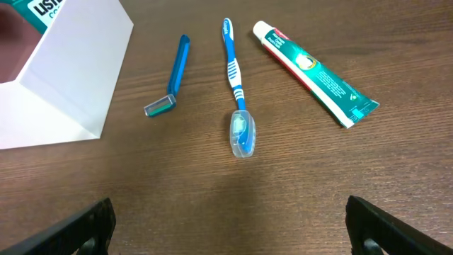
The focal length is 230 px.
Which half of the photo should I crop off to keep the toothpaste tube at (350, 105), left or right?
A. left
B. right
A

If the white cap at (262, 28) were nudged slightly to the left from the camera's view, would the white cap at (262, 28) and the toothpaste tube end up closer together or further apart?
A. further apart
B. closer together
A

